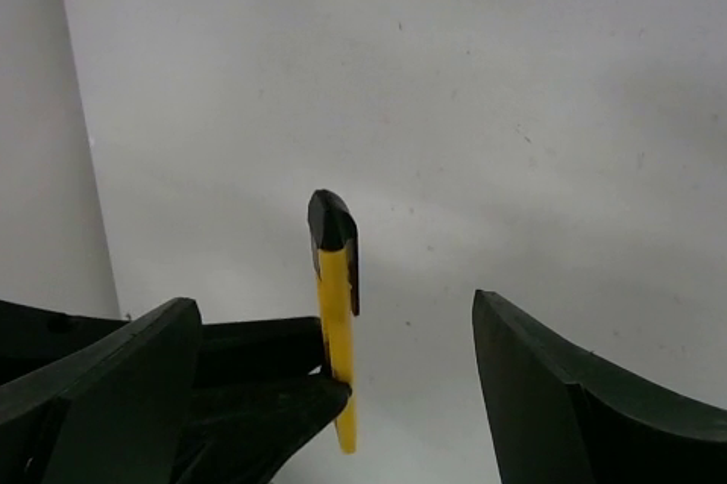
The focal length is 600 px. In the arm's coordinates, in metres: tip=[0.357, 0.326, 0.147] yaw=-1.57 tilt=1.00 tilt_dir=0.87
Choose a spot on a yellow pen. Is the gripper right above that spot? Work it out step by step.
Yellow pen: pixel (328, 216)
Going straight down, the gripper lands at: (338, 305)
Error right in the image ~ 0.007 m
Error up in the image ~ 0.026 m
Image right, in the arm's axes = (cos(yaw), sin(yaw)) = (cos(-1.57), sin(-1.57)) = (0.001, -1.000)
Image up, in the arm's axes = (-sin(yaw), cos(yaw)) = (1.000, 0.001)
Move = error right * image right + error up * image up = 0.007 * (0.001, -1.000) + 0.026 * (1.000, 0.001) = (0.026, -0.007) m
Goal = tip + move = (0.357, 0.326) + (0.026, -0.007) = (0.383, 0.319) m
Length of the move = sqrt(0.026**2 + (-0.007)**2) = 0.027 m
Lined up (within 0.02 m)? 0.027 >= 0.02, so no
